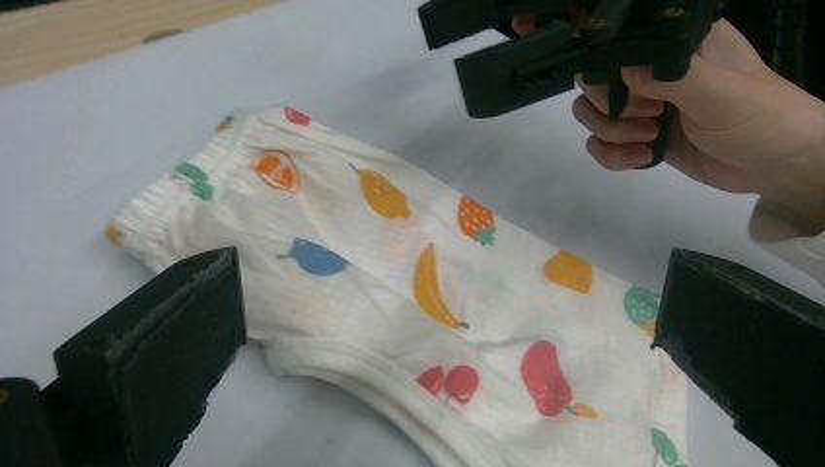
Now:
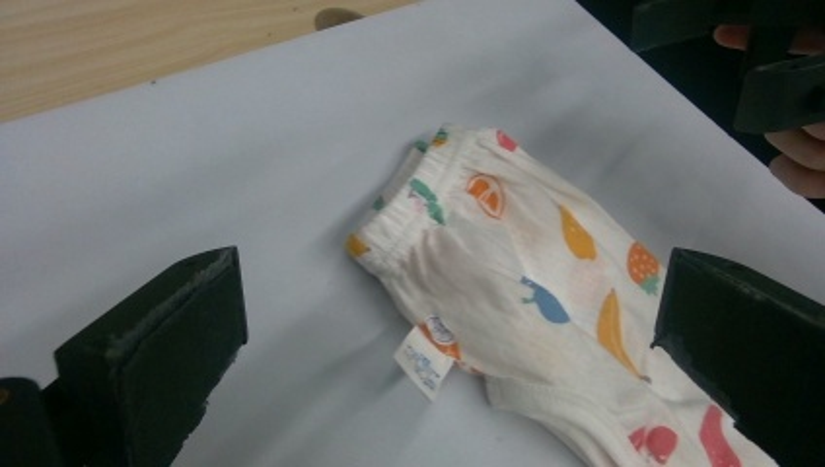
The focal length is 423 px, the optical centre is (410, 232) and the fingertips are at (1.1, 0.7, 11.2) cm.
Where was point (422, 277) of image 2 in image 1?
[177, 252]
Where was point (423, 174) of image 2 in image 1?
[199, 157]
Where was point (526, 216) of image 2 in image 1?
[320, 184]
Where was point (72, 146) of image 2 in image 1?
out of view
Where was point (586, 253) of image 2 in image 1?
[396, 212]
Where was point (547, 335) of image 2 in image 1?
[307, 287]
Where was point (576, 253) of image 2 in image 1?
[384, 213]
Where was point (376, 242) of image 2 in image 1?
[129, 225]
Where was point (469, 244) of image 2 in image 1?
[239, 215]
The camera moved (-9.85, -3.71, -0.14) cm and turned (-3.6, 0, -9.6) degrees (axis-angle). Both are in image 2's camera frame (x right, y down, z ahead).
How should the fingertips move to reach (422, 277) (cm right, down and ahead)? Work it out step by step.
Same point in image 1: (177, 252)
Lens distortion: small
Without the rotation = (177, 252) rotated by (3.6, 0, 9.6) degrees = (179, 186)
Shift in x = 179 - 422 = -243 px
Pixels from centre = 179 - 410 = -231 px
Depth = (focal length * move right - pixels from centre * move ahead) / shift = (423 * (-9.85) - (-231) * (-0.14)) / (-243) = (-4166.55 - 32.34) / (-243) = -4198.89 / (-243) = 17.3 cm
Right of the camera = (x - centre x) * depth / focal length = (422 - 410) * 17.3 / 423 = 0.5 cm
Down from the camera = (y - centre y) * depth / focal length = (277 - 232) * 17.3 / 423 = 1.8 cm
Offset = (right, down, depth) - fingertips = (0.5, 1.8, 17.3) - (1.1, 0.7, 11.2) = (-0.6, 1.1, 6.1) cm
If I closed now, would that point be between the fingertips? no
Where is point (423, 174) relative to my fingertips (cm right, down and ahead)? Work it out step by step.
Same point in image 1: (199, 157)
Lens distortion: small
Without the rotation = (199, 157) rotated by (3.6, 0, 9.6) degrees = (214, 94)
Shift in x = 214 - 423 = -209 px
Pixels from centre = 214 - 410 = -196 px
Depth = (focal length * move right - pixels from centre * move ahead) / shift = (423 * (-9.85) - (-196) * (-0.14)) / (-209) = (-4166.55 - 27.44) / (-209) = -4193.99 / (-209) = 20.1 cm
Right of the camera = (x - centre x) * depth / focal length = (423 - 410) * 20.1 / 423 = 0.6 cm
Down from the camera = (y - centre y) * depth / focal length = (174 - 232) * 20.1 / 423 = -2.8 cm
Offset = (right, down, depth) - fingertips = (0.6, -2.8, 20.1) - (1.1, 0.7, 11.2) = (-0.5, -3.5, 8.9) cm
If I closed now, would that point be between the fingertips? no
